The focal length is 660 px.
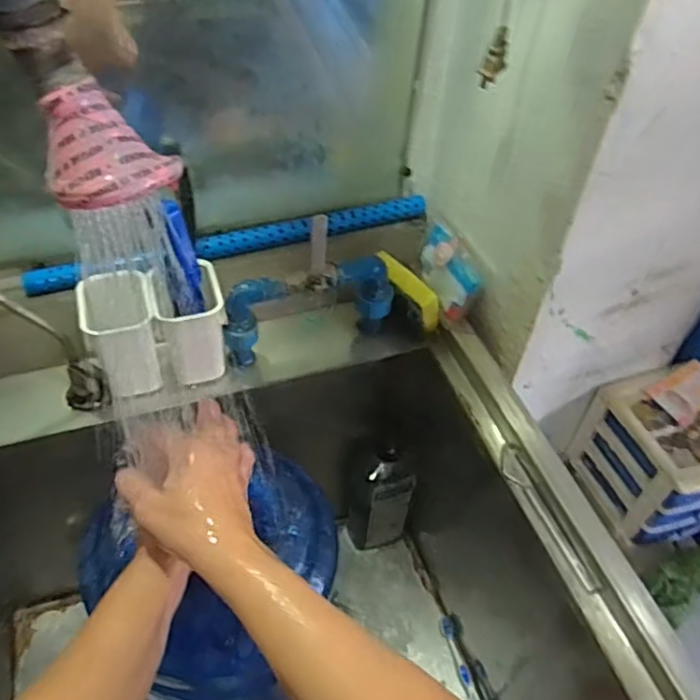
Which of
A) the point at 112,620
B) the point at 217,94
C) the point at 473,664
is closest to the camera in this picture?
the point at 112,620

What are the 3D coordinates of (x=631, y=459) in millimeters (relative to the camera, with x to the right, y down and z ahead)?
(361, 142, 860)

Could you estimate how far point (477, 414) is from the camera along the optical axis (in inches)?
29.54

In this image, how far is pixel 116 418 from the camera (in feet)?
2.438

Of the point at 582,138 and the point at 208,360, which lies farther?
the point at 208,360

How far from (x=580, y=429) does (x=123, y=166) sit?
2.523ft

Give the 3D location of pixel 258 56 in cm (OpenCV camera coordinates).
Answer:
(-9.1, -28.9, 66.7)

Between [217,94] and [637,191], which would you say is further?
[217,94]

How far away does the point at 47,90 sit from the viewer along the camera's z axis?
32.0 cm

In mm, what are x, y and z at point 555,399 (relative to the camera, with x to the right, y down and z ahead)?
(262, 65, 855)

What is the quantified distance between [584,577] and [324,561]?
24.7cm

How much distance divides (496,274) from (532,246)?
0.276 ft

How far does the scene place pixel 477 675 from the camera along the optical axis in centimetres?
91.2

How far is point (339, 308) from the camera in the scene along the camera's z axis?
836mm

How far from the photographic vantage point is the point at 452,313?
79.2 centimetres

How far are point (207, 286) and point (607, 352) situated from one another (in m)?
0.480

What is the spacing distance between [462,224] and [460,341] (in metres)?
0.144

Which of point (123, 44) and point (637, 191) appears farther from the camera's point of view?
point (123, 44)

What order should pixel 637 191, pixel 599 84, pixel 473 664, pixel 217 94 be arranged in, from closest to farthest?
pixel 599 84 < pixel 637 191 < pixel 217 94 < pixel 473 664

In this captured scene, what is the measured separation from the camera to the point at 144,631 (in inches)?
16.70

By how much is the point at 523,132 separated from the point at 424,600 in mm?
688

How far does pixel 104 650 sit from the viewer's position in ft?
1.303

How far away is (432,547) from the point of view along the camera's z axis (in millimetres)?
1026
